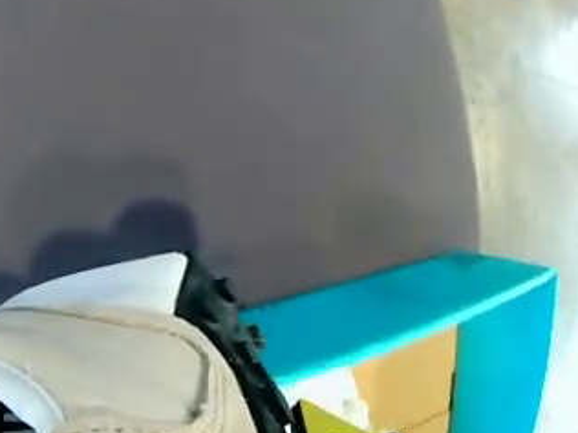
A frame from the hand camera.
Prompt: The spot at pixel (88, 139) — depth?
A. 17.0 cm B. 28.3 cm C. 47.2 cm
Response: B. 28.3 cm

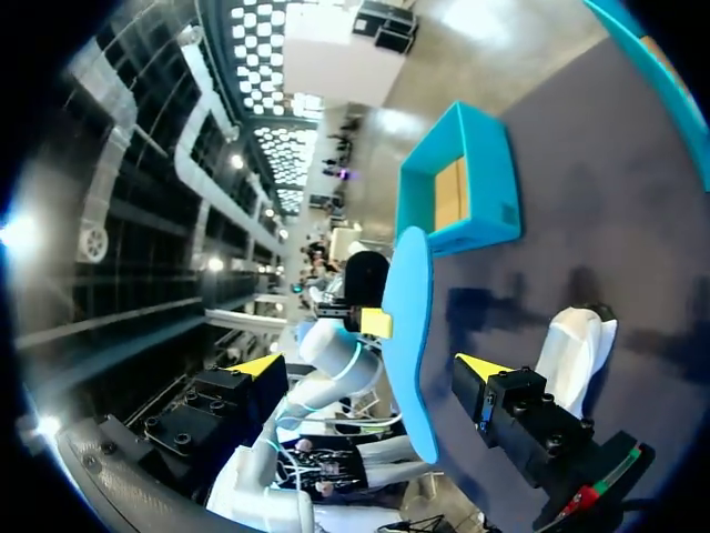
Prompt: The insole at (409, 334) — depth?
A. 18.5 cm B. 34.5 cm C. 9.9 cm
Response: A. 18.5 cm

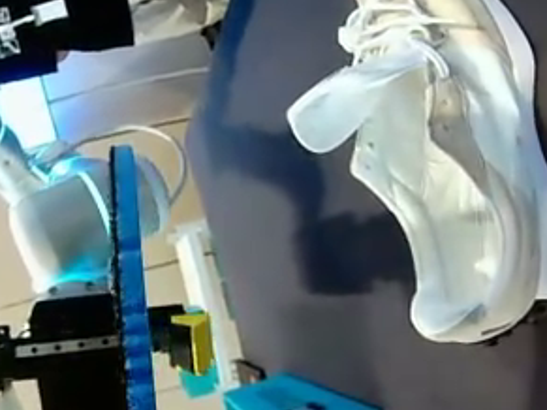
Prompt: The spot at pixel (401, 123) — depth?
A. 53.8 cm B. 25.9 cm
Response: B. 25.9 cm

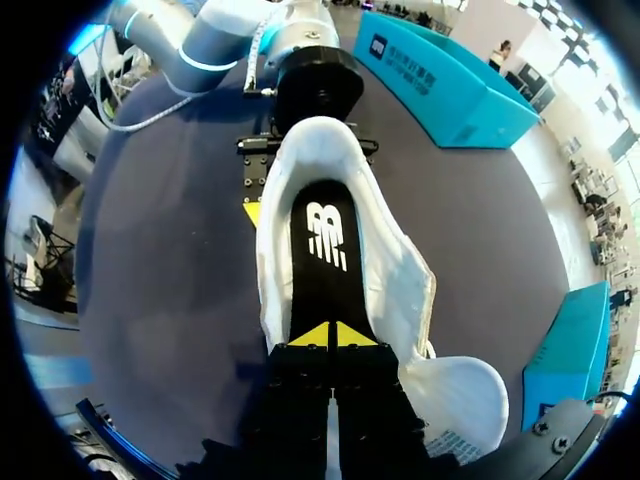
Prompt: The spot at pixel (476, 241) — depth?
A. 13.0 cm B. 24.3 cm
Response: B. 24.3 cm

